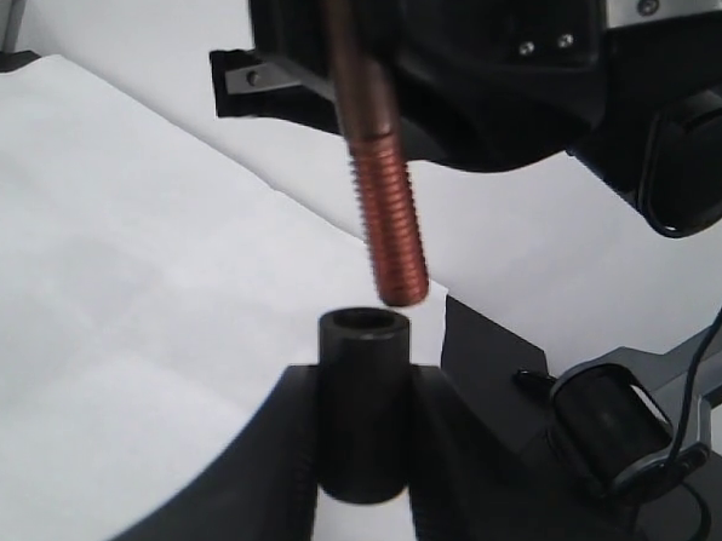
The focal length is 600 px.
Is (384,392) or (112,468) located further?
(112,468)

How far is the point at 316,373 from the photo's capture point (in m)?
0.110

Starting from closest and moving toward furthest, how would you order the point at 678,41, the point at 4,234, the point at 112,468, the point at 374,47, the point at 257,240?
the point at 374,47 < the point at 678,41 < the point at 112,468 < the point at 4,234 < the point at 257,240

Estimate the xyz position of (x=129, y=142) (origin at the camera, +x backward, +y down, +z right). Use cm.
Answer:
(-64.8, -14.0, -25.3)

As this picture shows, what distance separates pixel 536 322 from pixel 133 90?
57.4 centimetres

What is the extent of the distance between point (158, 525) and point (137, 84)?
29.09 inches

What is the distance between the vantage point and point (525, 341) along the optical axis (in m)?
0.775

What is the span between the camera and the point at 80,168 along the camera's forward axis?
1.877 feet

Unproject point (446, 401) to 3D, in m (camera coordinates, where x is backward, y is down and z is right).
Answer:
(-0.099, 0.021, 0.014)

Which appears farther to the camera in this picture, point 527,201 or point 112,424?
point 527,201

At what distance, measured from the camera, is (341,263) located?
67.5cm

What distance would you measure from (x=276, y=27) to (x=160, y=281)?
0.451 metres

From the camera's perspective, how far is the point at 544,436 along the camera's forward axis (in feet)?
1.662

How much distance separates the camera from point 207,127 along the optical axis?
0.716 metres

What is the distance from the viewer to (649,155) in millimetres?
237

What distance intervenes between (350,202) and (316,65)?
624 mm

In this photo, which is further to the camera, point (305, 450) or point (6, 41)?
point (6, 41)

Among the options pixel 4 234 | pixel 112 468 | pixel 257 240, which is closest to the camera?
pixel 112 468

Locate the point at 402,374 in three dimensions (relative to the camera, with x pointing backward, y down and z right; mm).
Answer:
(-107, 18, 7)

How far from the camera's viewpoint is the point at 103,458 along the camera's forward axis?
37.0 cm

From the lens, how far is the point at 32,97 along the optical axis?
0.623m

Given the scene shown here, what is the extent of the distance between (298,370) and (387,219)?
36 millimetres

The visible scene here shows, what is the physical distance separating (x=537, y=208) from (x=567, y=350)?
0.201 metres
